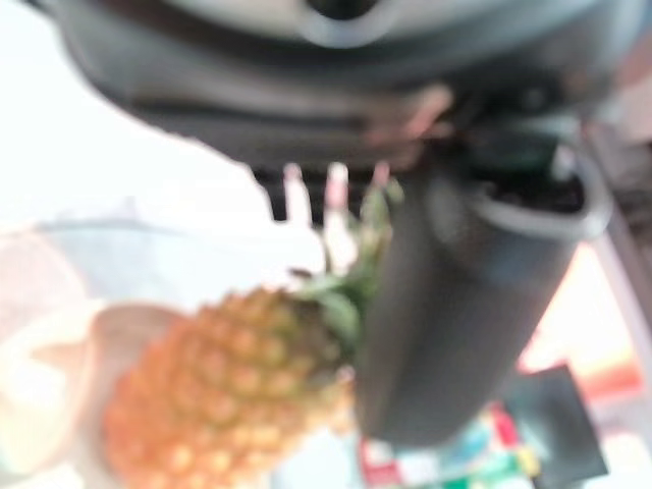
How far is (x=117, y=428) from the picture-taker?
98mm

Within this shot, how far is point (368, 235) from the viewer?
0.132 metres

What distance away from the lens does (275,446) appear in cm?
11.5

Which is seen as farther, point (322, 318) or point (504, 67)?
point (322, 318)

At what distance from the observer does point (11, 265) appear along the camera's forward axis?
4.72 inches

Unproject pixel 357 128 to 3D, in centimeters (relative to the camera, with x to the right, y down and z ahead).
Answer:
(0.3, -2.2, 5.2)

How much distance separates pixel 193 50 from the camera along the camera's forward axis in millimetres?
42

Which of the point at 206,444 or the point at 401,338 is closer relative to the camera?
the point at 401,338

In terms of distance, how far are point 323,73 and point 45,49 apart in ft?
2.379

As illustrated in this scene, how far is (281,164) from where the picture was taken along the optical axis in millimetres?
75

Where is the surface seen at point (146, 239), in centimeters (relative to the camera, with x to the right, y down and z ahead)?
(-12.1, -1.0, 19.1)

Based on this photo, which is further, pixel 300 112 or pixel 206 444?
pixel 206 444

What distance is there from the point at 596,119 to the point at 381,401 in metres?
0.077

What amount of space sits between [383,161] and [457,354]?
0.138 ft

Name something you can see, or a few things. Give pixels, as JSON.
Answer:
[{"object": "blurred pineapple", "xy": [220, 383]}, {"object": "pale plate", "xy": [41, 409]}]

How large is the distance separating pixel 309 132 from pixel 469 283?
37 millimetres

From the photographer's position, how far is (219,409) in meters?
0.107

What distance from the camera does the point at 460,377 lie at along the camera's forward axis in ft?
0.217
